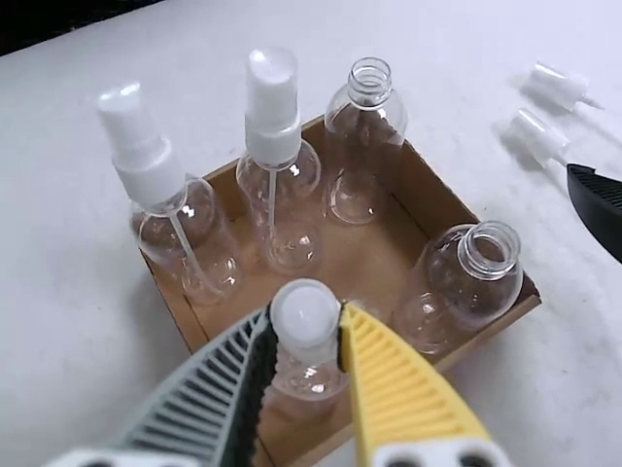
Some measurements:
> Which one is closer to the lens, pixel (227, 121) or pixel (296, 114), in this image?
pixel (296, 114)
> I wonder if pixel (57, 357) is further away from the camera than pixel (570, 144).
Nope.
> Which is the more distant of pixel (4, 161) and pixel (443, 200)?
pixel (4, 161)
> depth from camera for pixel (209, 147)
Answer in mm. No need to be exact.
312
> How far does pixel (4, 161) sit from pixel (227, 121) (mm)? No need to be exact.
159
